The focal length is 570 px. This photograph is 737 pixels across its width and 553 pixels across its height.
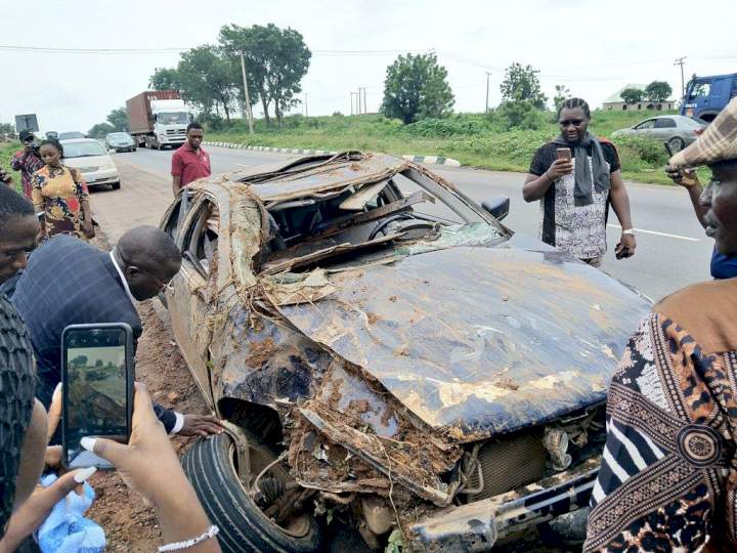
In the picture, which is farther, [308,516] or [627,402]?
[308,516]

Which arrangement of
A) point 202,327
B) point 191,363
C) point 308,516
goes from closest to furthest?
point 308,516
point 202,327
point 191,363

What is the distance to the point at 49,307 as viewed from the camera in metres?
2.20

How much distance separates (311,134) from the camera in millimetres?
37000

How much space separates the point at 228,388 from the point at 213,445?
25 cm

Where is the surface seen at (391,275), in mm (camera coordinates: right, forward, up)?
(117, 2885, 3)

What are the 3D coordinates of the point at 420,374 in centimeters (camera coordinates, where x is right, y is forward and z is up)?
(19, 212, -37)

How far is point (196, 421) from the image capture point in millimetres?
2395

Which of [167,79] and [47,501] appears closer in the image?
[47,501]

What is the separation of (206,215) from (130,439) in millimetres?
2656

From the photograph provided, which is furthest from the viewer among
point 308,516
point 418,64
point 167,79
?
point 167,79

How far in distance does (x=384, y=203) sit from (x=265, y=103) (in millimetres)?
51338

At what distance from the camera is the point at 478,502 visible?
6.14ft

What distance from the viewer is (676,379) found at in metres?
0.88

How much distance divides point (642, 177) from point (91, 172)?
1311cm

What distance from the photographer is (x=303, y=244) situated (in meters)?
3.91

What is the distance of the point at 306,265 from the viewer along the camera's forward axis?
314 cm

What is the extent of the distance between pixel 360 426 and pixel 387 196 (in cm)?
248

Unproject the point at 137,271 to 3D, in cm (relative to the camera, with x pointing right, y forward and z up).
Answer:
(-98, 240, 2)

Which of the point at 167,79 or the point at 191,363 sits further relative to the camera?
the point at 167,79

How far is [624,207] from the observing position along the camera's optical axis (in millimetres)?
3857

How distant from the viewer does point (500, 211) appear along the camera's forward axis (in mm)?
3934

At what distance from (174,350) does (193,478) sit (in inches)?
111
